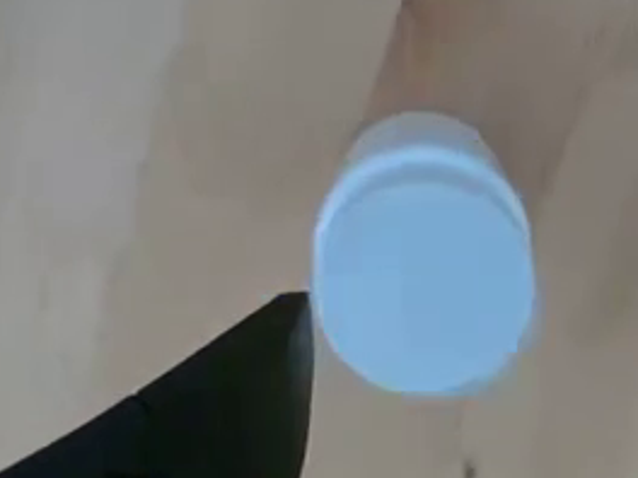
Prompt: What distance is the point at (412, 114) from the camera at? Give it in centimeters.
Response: Roughly 18.2 centimeters

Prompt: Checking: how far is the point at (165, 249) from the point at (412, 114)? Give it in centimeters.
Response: Roughly 6.9 centimeters

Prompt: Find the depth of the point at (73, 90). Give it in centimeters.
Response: Roughly 19.1 centimeters

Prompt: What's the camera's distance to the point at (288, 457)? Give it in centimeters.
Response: Roughly 9.4 centimeters

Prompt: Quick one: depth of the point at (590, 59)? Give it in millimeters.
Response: Roughly 174 millimeters

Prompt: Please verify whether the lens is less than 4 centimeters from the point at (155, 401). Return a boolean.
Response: False

